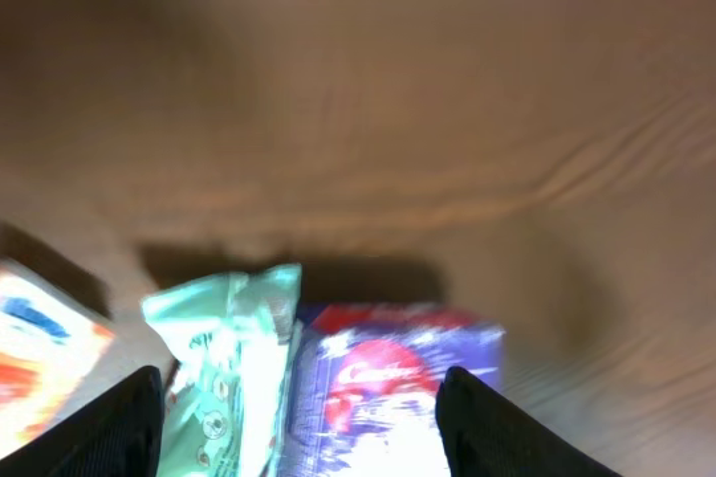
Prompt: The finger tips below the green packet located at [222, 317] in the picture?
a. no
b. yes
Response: b

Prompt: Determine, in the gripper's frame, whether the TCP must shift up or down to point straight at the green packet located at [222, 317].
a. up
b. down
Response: b

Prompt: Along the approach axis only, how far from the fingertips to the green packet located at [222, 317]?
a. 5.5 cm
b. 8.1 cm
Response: b

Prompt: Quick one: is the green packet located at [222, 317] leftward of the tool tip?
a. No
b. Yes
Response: b

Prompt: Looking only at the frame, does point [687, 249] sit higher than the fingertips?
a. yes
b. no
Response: a

